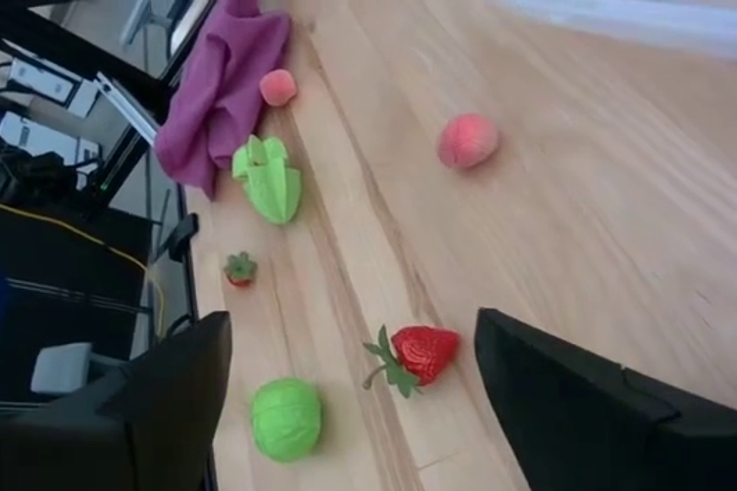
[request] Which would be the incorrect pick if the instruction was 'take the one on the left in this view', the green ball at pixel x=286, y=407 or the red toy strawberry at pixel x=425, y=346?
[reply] The red toy strawberry
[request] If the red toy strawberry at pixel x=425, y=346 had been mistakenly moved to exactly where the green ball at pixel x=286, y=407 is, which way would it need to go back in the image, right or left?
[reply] Right
